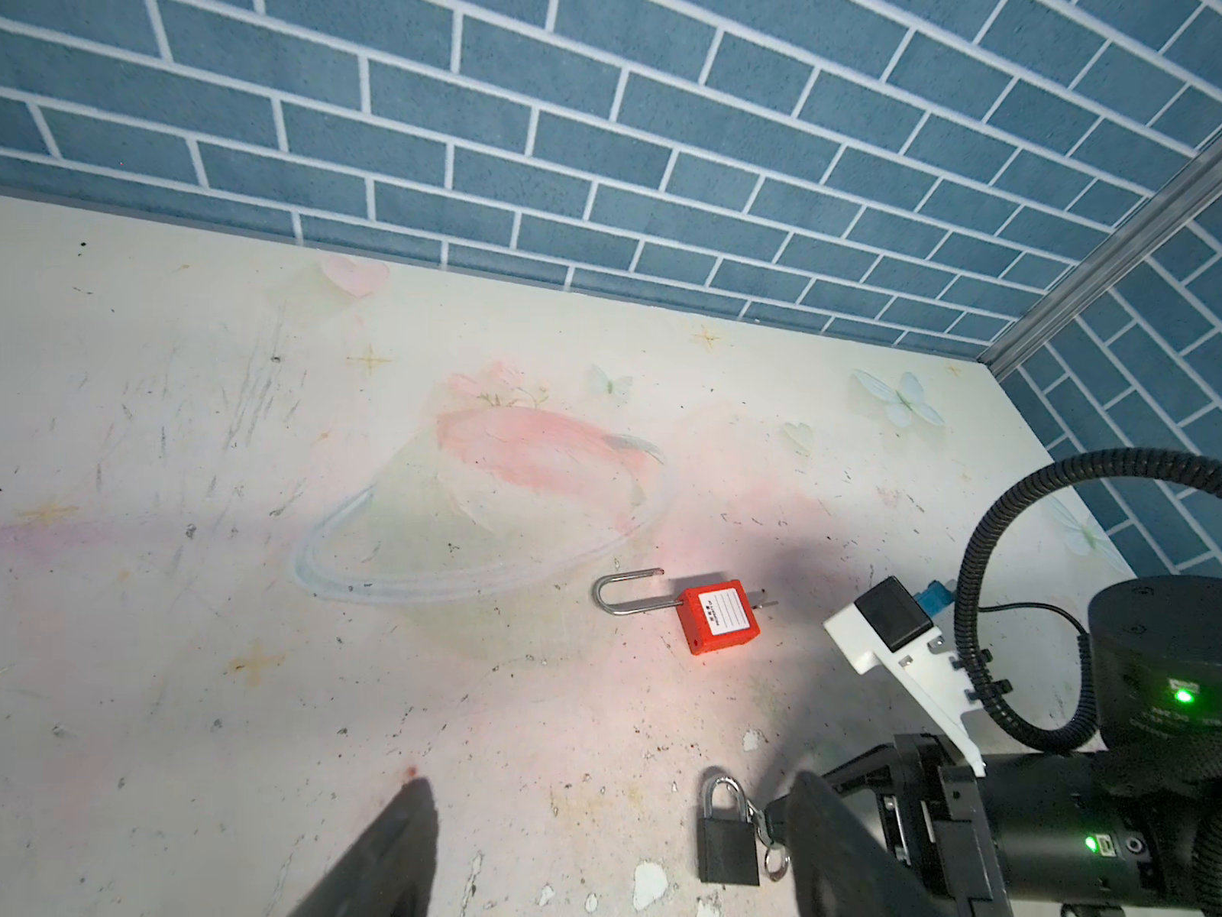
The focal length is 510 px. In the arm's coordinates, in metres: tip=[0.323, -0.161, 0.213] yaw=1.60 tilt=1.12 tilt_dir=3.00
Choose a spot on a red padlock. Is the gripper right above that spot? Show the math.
Red padlock: pixel (716, 613)
Spot straight below the gripper: (462, 866)
Offset right in the image ≈ 0.143 m
Offset up in the image ≈ 0.131 m
Image right, in the arm's axes = (cos(yaw), sin(yaw)) = (cos(1.60), sin(1.60)) = (-0.029, 1.000)
Image up, in the arm's axes = (-sin(yaw), cos(yaw)) = (-1.000, -0.029)
Move = offset right × image right + offset up × image up = 0.143 × (-0.029, 1.000) + 0.131 × (-1.000, -0.029) = (-0.135, 0.139) m
Goal = tip + move = (0.323, -0.161) + (-0.135, 0.139) = (0.188, -0.022) m
Length of the move = √((-0.135)² + 0.139²) = 0.194 m
Lined up (within 0.02 m)? 0.194 ≥ 0.02, so no
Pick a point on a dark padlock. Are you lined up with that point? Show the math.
Dark padlock: pixel (727, 835)
Spot straight below the gripper: (462, 866)
Offset right in the image ≈ 0.138 m
Offset up in the image ≈ 0.013 m
Image right, in the arm's axes = (cos(yaw), sin(yaw)) = (cos(1.60), sin(1.60)) = (-0.029, 1.000)
Image up, in the arm's axes = (-sin(yaw), cos(yaw)) = (-1.000, -0.029)
Move = offset right × image right + offset up × image up = 0.138 × (-0.029, 1.000) + 0.013 × (-1.000, -0.029) = (-0.017, 0.138) m
Goal = tip + move = (0.323, -0.161) + (-0.017, 0.138) = (0.306, -0.023) m
Length of the move = √((-0.017)² + 0.138²) = 0.139 m
Lined up (within 0.02 m)? 0.139 ≥ 0.02, so no
